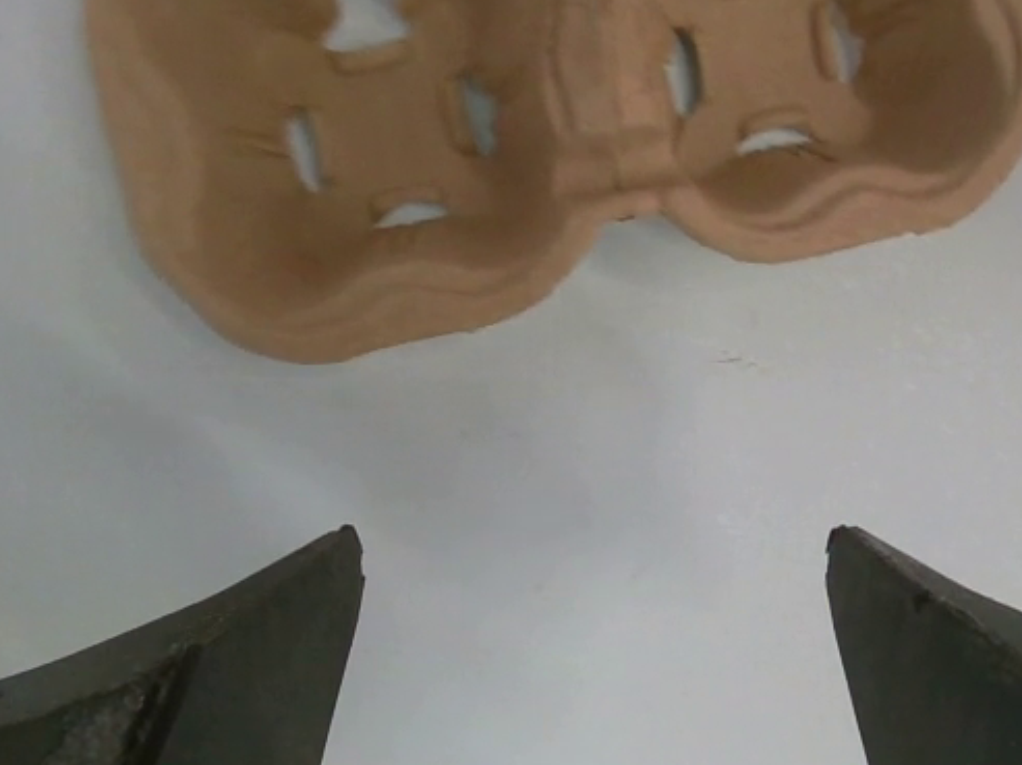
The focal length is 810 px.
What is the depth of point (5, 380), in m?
0.21
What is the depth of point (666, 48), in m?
0.20
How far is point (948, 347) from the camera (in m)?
0.24
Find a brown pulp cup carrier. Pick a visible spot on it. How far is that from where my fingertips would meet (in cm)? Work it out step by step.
Where the fingertips would meet: pixel (589, 550), depth ≈ 14.9 cm
Brown pulp cup carrier: pixel (208, 38), depth ≈ 18.3 cm
Forward = object depth - fingertip depth = 18.3 - 14.9 = 3.4 cm
Right of the fingertips ≈ -8.7 cm
Down from the fingertips ≈ -11.3 cm
Distance = sqrt(forward^2 + right^2 + down^2) = sqrt(3.4^2 + (-8.7)^2 + (-11.3)^2) = 14.7 cm
